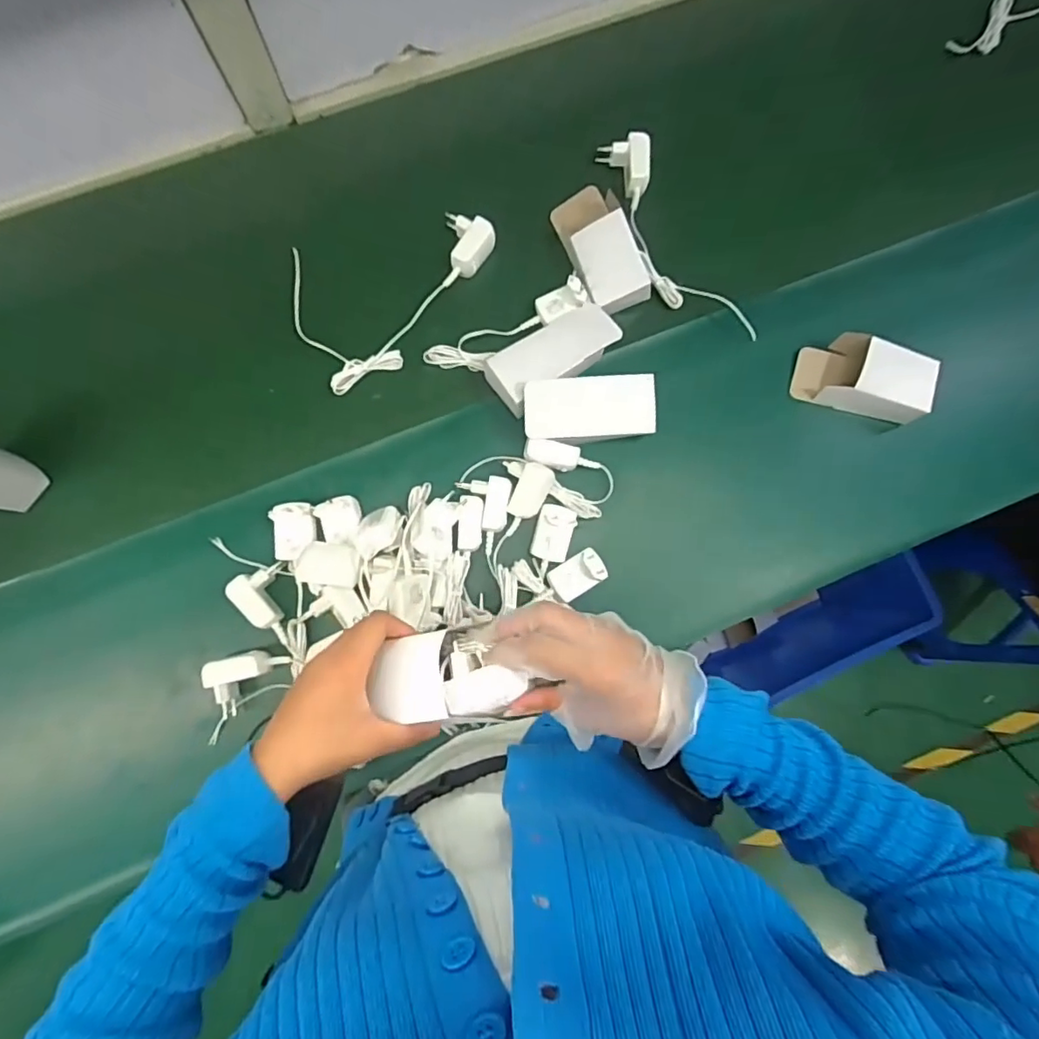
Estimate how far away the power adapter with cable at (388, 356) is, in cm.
65.2
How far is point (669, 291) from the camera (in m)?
0.655
